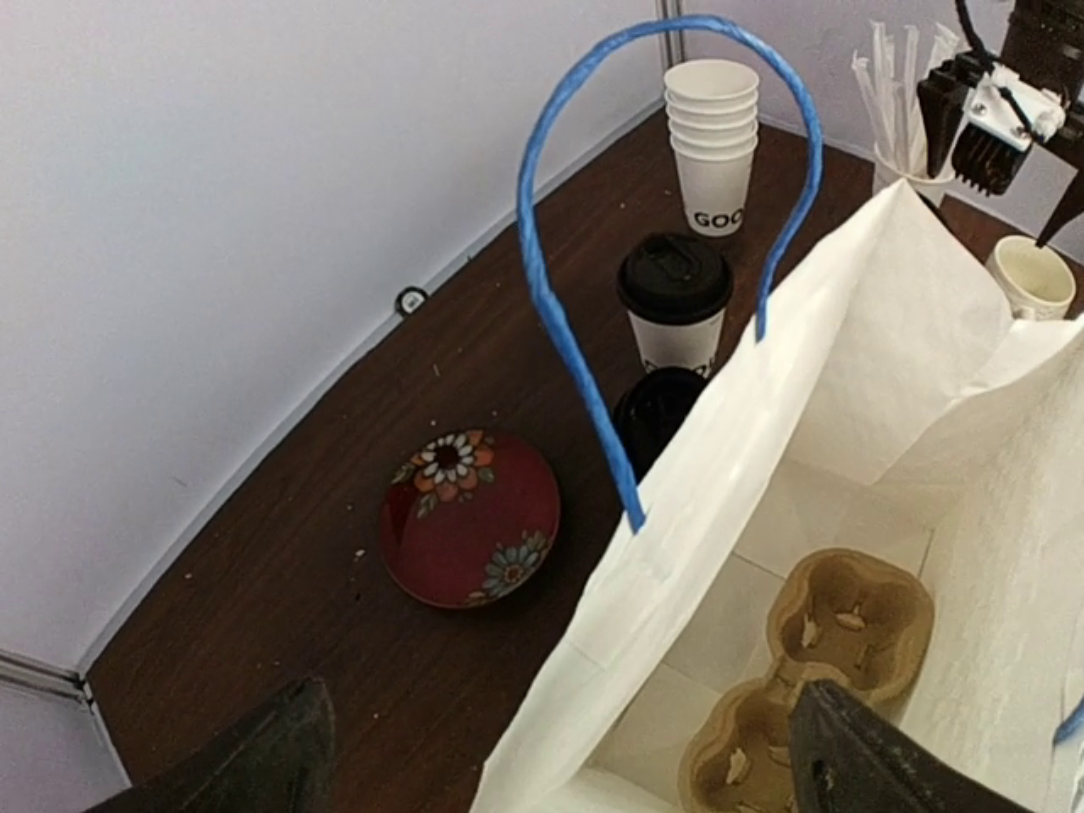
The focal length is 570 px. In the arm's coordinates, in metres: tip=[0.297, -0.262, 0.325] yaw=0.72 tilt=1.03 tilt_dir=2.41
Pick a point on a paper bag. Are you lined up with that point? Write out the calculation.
Paper bag: pixel (883, 339)
Where the gripper would land if lowered vertically: (650, 750)
Offset right in the picture ~ 0.135 m
Offset up in the picture ~ 0.160 m
Picture right, in the arm's axes = (cos(yaw), sin(yaw)) = (cos(0.72), sin(0.72)) = (0.752, 0.659)
Picture up, in the arm's axes = (-sin(yaw), cos(yaw)) = (-0.659, 0.752)
Move = offset right * picture right + offset up * picture up = 0.135 * (0.752, 0.659) + 0.160 * (-0.659, 0.752) = (-0.004, 0.209) m
Target = tip + move = (0.297, -0.262) + (-0.004, 0.209) = (0.293, -0.053) m
Distance to move = sqrt((-0.004)**2 + 0.209**2) = 0.209 m
Lined up (within 0.02 m)? 0.209 >= 0.02, so no
